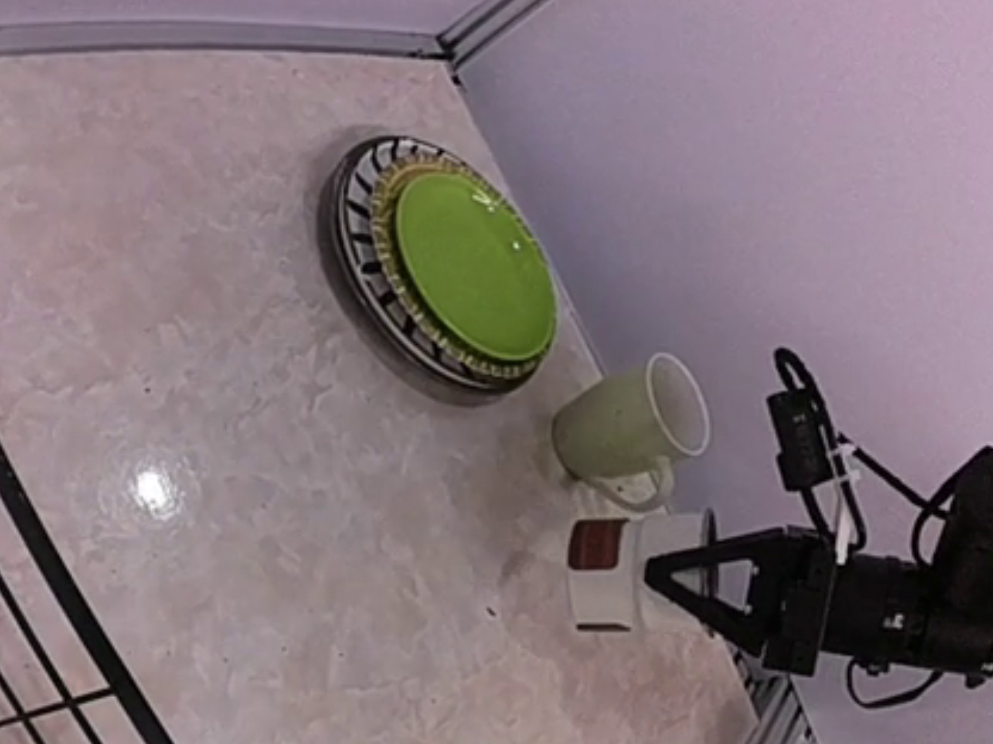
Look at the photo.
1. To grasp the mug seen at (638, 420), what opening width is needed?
Approximately 11.2 centimetres
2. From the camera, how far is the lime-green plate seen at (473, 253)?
Approximately 58.5 centimetres
